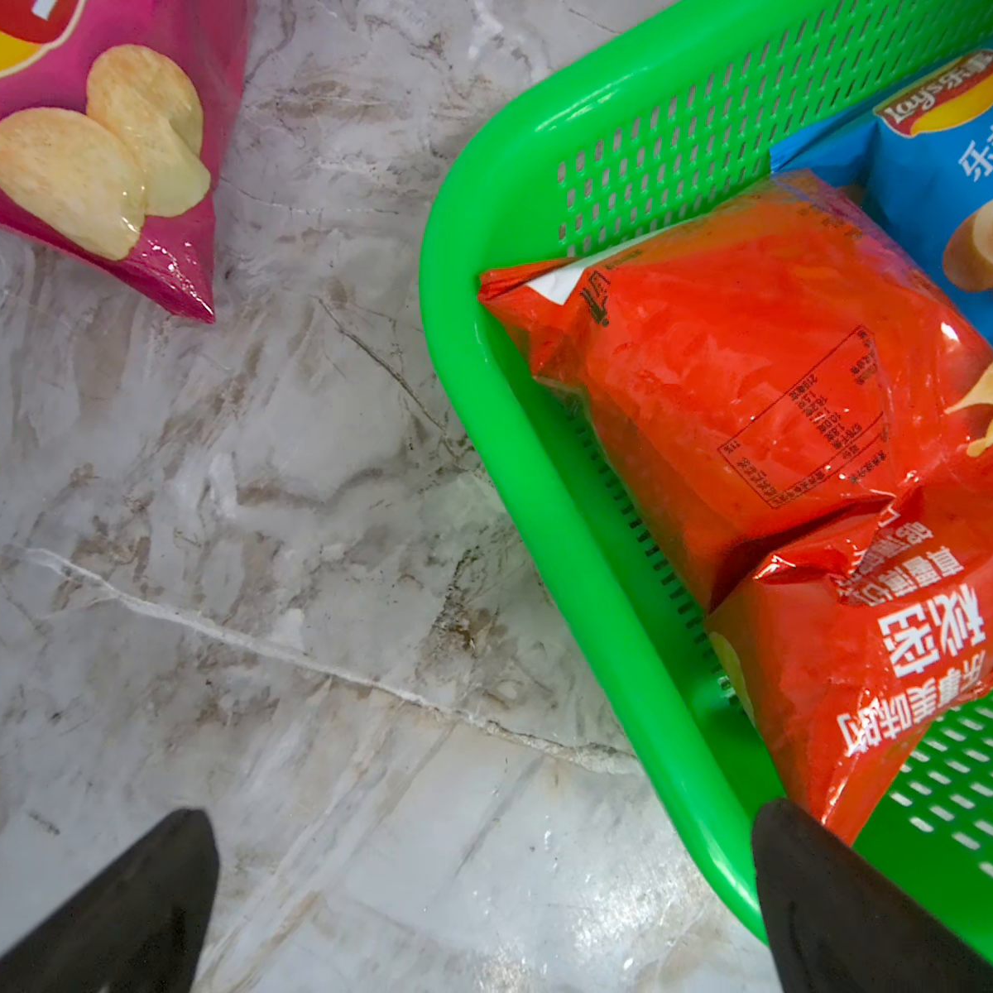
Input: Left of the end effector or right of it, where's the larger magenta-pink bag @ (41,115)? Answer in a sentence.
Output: Relative to my fingers, the larger magenta-pink bag @ (41,115) is on my left.
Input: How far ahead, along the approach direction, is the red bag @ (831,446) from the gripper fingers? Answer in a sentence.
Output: The forward offset of the red bag @ (831,446) from the gripper's fingertips along the tool axis is 8.3 centimetres.
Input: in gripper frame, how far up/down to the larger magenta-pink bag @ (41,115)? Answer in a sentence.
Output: The gripper's vertical error to the larger magenta-pink bag @ (41,115), expressed in its own frame, is 12.0 centimetres up.
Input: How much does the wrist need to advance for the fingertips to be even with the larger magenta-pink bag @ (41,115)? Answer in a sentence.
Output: For the fingertips to be even with the larger magenta-pink bag @ (41,115), the arm must advance 18.8 centimetres.
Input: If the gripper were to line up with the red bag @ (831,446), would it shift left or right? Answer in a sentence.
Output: The red bag @ (831,446) lies to the gripper's right.
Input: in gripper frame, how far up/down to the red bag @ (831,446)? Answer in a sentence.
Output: The TCP, moving up or down in the gripper's own frame to center on the red bag @ (831,446), needs to go 3.5 centimetres up.
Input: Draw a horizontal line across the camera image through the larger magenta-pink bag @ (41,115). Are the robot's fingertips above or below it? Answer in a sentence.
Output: The robot's fingertips appear below the larger magenta-pink bag @ (41,115) in the camera image.
